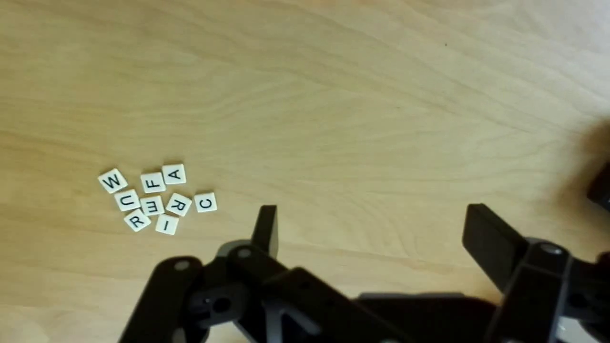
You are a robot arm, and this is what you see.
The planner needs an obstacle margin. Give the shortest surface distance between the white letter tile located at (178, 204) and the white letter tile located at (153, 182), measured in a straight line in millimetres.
9 mm

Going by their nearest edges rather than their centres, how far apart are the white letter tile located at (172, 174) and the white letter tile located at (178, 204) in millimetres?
10 mm

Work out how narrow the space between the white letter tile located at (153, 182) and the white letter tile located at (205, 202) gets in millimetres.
28 mm

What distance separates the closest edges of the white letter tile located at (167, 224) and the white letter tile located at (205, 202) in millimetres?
21 mm

